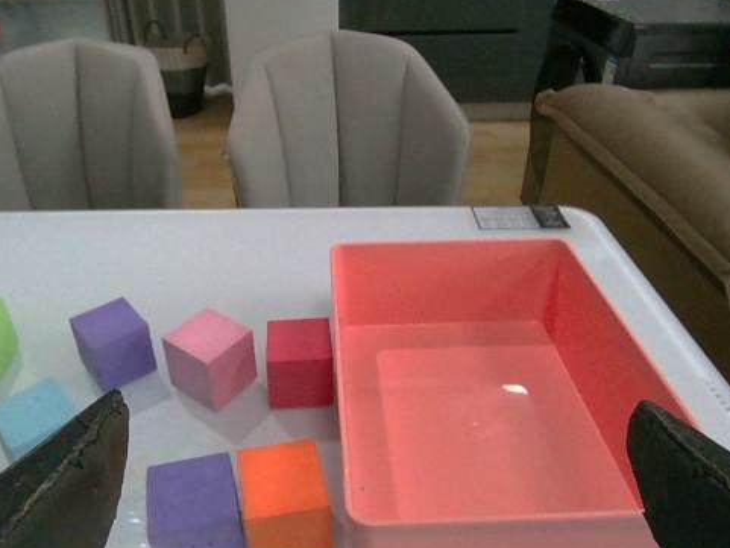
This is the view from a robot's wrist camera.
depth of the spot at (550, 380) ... 60.9 centimeters.
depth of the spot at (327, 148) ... 116.3 centimeters.
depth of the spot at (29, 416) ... 46.8 centimeters.
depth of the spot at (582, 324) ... 58.9 centimeters.
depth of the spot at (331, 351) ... 54.4 centimeters.
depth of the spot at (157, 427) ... 54.6 centimeters.
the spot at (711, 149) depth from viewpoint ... 125.9 centimeters.
